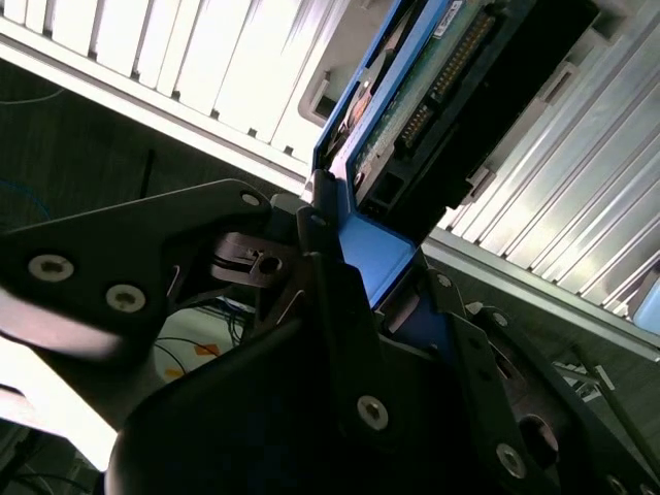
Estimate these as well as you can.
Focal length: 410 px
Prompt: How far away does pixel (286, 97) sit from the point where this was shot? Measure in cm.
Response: 39.2

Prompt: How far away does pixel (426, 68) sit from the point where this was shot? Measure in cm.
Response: 12.4

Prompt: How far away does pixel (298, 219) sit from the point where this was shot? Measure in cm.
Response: 11.5

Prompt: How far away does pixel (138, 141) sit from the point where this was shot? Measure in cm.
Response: 125.0

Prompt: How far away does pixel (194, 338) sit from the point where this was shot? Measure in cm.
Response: 146.8

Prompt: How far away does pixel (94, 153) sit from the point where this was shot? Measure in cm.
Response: 127.2

